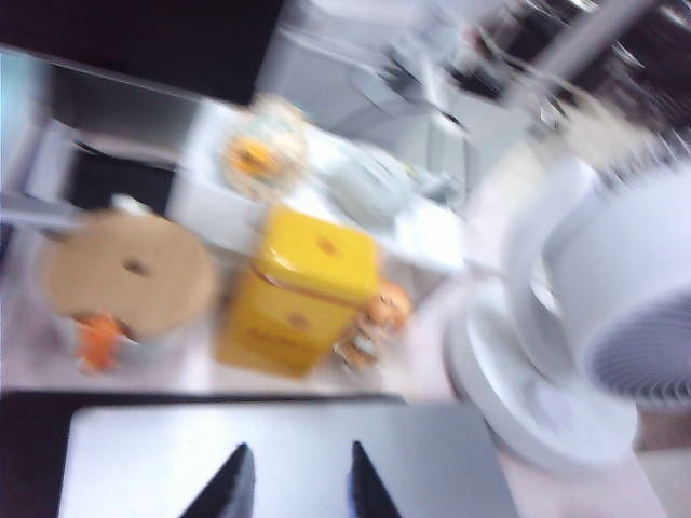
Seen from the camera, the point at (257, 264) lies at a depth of 32.0 cm.
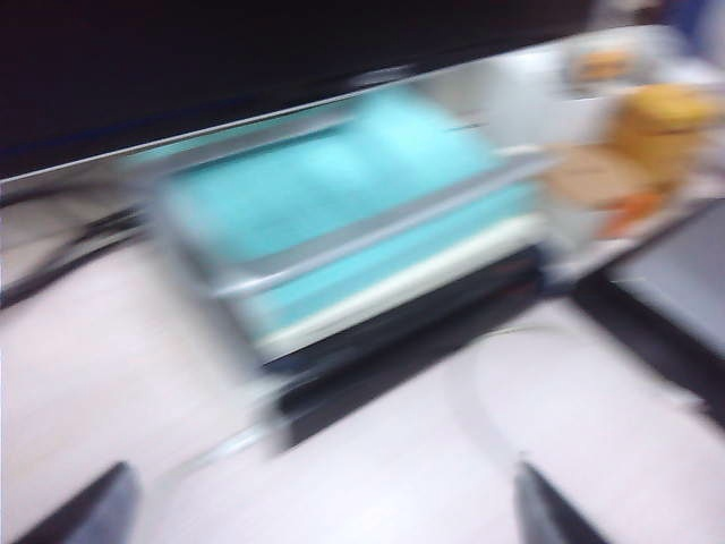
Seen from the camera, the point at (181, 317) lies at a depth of 39.4 cm.
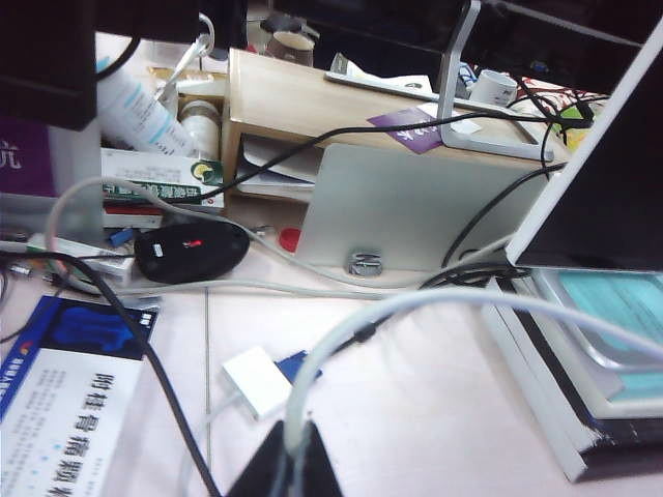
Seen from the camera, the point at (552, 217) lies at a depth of 32.4 cm.
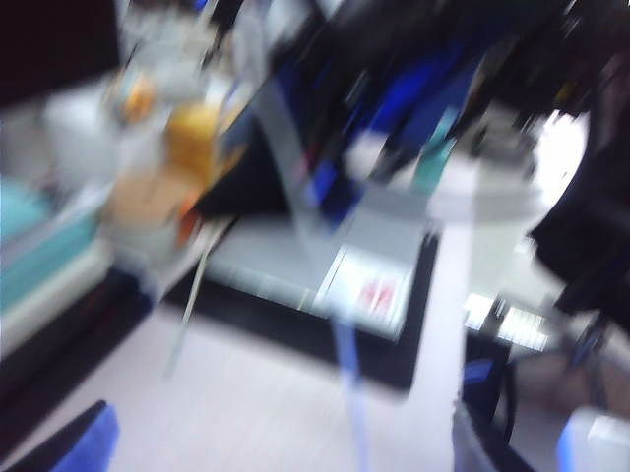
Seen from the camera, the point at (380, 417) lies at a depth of 39.2 cm.
